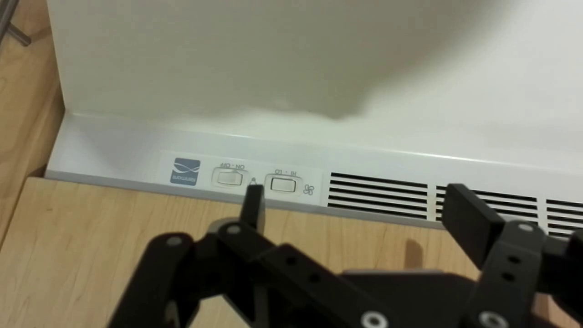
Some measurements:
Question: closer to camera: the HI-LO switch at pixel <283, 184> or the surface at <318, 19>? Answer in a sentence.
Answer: Of the two, the HI-LO switch at pixel <283, 184> and the surface at <318, 19>, the one nearest the camera is the surface at <318, 19>.

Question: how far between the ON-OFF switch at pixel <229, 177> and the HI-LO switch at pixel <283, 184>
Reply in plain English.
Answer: Straight-line distance, the ON-OFF switch at pixel <229, 177> to the HI-LO switch at pixel <283, 184>: 47mm.

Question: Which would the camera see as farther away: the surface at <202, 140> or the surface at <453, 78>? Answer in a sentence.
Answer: Of the surface at <202, 140> and the surface at <453, 78>, the more distant from the viewpoint is the surface at <202, 140>.

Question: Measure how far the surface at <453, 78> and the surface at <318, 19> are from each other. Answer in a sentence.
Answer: The distance from the surface at <453, 78> to the surface at <318, 19> is 101mm.

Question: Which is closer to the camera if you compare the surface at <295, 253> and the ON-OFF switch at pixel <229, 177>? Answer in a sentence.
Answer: Of the two, the surface at <295, 253> and the ON-OFF switch at pixel <229, 177>, the one nearest the camera is the surface at <295, 253>.

